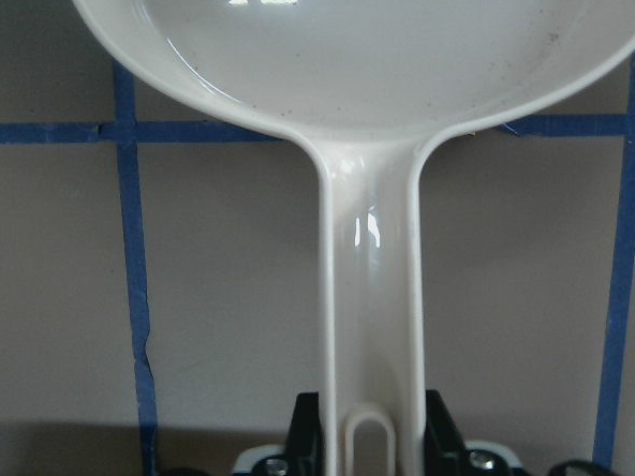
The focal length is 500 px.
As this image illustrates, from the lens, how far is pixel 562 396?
0.810ft

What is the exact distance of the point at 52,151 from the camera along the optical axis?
247 millimetres

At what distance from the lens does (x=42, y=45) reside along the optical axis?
239 millimetres

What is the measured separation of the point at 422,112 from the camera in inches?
7.86

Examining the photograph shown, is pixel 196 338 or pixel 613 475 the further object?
pixel 196 338

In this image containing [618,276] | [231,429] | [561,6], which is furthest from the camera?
[231,429]

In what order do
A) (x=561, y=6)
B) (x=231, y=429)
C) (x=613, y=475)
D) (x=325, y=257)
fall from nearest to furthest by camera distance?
(x=613, y=475), (x=325, y=257), (x=561, y=6), (x=231, y=429)

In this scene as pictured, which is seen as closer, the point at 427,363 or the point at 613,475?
the point at 613,475

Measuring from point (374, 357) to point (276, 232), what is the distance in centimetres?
12.0

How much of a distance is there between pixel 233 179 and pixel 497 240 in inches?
5.12

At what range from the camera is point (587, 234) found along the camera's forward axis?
0.233m

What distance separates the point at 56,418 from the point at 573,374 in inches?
10.69

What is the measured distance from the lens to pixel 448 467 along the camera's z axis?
0.354 ft

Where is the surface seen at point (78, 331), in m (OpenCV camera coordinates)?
(-0.124, 0.049, 0.261)

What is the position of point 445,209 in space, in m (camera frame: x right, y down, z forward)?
(0.061, -0.014, 0.237)

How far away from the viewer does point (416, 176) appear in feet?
0.459

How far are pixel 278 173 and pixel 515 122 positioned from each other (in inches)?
4.44

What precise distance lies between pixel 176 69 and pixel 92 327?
0.480 ft

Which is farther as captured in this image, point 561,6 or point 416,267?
point 561,6

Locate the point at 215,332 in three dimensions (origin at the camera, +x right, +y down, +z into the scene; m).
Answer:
(-0.052, 0.049, 0.256)

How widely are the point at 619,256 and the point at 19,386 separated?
314 millimetres

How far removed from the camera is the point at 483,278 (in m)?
0.240

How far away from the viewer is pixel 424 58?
0.200 m
